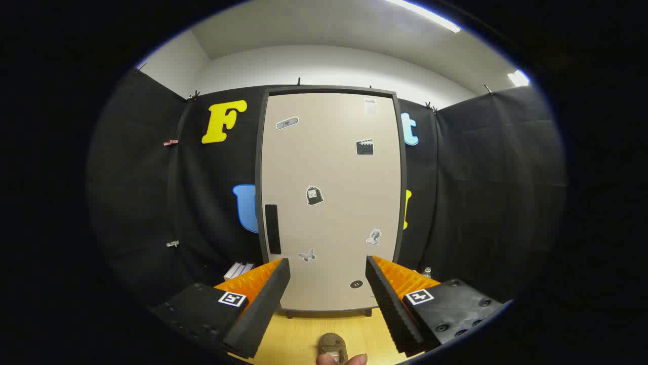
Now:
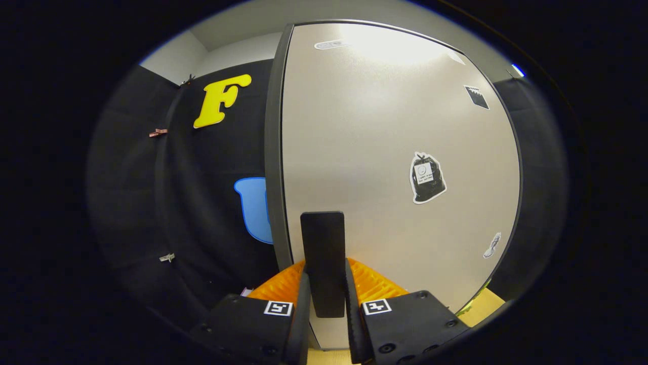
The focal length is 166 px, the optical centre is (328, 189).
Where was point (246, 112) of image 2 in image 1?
[243, 134]
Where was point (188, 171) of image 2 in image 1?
[196, 176]
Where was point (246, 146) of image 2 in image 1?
[242, 161]
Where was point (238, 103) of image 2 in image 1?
[236, 126]
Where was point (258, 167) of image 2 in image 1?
[251, 178]
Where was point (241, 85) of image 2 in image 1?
[239, 110]
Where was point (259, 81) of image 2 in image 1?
[253, 109]
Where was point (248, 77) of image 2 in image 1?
[244, 103]
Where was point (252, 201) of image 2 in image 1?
[245, 203]
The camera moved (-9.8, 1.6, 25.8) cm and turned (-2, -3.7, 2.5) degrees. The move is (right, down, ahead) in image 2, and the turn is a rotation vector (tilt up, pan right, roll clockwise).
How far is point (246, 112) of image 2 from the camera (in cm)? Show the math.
In image 1: (243, 134)
Lens distortion: too large to triangulate
Estimated depth ≈ 58.7 cm
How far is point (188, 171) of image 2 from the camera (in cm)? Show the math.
In image 1: (196, 176)
Lens distortion: too large to triangulate
Estimated depth ≈ 56.9 cm
